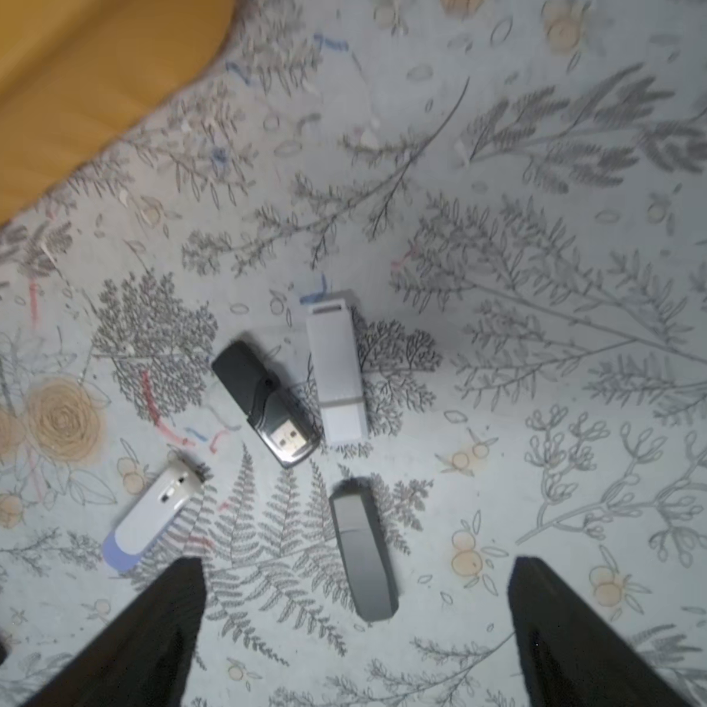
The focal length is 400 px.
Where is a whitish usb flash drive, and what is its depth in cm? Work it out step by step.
Location: (175, 487)
Edges: (108, 564), (190, 469)
Span in pixels = √((190 - 108)² + (564 - 469)²) = 125 px
Actual span ≈ 6.0 cm
Depth = focal length × actual span / span in pixels = 400 × 6.0 / 125 = 19.2 cm
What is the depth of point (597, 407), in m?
0.155
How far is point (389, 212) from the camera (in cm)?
15.5
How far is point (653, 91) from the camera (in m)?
0.139
